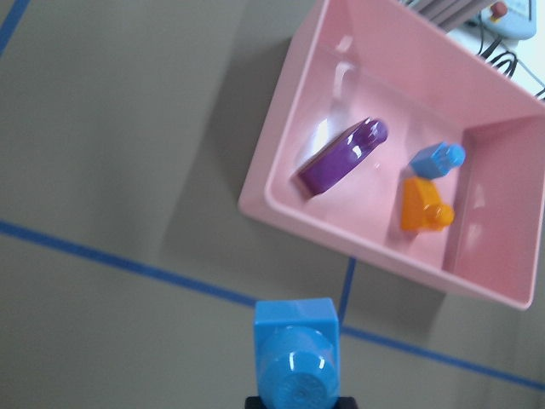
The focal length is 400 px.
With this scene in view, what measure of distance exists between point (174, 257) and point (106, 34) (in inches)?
9.14

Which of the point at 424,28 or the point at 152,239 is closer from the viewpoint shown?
the point at 152,239

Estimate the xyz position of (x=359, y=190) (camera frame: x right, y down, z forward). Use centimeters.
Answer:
(10.5, -2.0, 47.9)

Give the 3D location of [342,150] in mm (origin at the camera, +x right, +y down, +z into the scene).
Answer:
(74, -60, 422)

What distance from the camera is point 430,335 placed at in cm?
49.0

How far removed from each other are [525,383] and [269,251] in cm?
41.8

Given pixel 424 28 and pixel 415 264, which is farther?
pixel 424 28

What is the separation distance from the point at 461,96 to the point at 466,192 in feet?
0.42

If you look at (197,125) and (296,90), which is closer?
(296,90)

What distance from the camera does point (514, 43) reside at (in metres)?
0.63

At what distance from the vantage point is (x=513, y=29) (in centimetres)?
61.0

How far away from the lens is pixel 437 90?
0.50 meters

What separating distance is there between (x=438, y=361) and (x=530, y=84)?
464mm

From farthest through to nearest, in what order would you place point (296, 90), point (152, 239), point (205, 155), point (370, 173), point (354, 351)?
1. point (370, 173)
2. point (354, 351)
3. point (205, 155)
4. point (152, 239)
5. point (296, 90)

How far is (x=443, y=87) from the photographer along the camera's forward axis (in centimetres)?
49.1

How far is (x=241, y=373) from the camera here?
0.39m

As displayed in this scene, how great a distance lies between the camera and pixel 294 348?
150 mm

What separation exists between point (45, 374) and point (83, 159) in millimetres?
189

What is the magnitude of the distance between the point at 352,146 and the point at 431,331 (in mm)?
256

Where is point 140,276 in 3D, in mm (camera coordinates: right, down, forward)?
(-125, 65, 372)

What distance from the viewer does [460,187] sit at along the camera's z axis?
540mm

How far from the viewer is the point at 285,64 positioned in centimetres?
44.3

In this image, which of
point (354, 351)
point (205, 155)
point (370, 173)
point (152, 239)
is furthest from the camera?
point (370, 173)
